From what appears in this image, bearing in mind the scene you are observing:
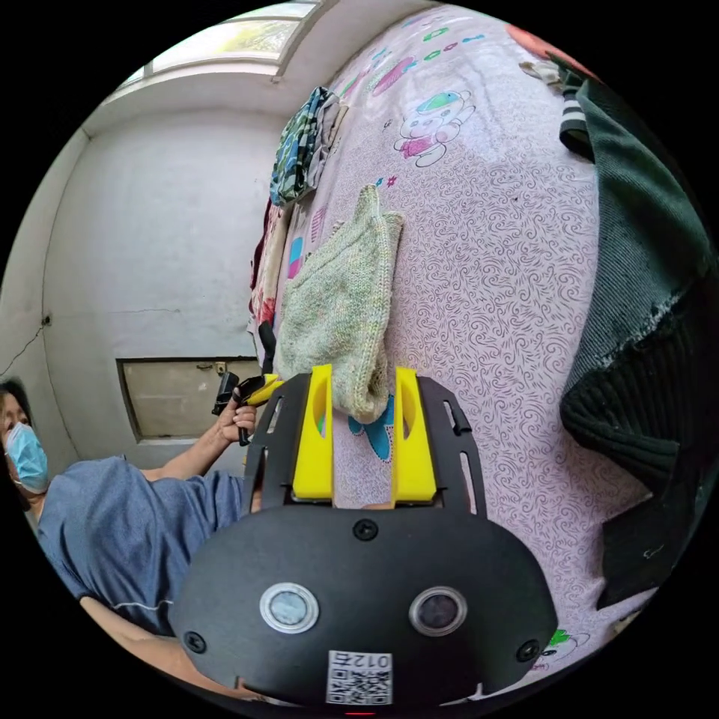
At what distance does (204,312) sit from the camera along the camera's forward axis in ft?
5.82

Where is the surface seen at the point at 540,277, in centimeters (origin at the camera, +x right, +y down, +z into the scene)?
(12.1, -6.0, 10.4)

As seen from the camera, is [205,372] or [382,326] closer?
[382,326]

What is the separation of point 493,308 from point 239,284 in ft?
7.70

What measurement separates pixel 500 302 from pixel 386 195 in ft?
0.74

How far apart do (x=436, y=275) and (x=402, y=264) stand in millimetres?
50

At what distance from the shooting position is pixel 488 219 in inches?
5.10

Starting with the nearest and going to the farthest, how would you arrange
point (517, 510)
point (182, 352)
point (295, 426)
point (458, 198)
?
point (295, 426)
point (517, 510)
point (458, 198)
point (182, 352)

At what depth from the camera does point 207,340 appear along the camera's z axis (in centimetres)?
188.1

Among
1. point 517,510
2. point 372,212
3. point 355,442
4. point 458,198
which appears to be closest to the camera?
point 517,510

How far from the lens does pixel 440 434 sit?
77 millimetres

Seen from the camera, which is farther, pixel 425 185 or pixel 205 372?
pixel 205 372

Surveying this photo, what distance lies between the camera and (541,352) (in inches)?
4.27

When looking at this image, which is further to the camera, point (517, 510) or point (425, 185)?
point (425, 185)

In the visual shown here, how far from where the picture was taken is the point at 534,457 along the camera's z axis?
10.7 centimetres

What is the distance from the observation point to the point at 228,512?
30.3 cm

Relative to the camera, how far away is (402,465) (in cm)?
6.8

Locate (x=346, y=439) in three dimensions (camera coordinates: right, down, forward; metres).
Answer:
(-0.023, 0.116, 0.322)

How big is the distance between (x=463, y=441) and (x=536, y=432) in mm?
86

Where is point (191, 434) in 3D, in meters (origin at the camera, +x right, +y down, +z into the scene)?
(-2.176, 0.873, 2.096)

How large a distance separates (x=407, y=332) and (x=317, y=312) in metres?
0.17

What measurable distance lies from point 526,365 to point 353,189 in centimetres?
40.7

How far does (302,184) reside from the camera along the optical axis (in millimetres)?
495
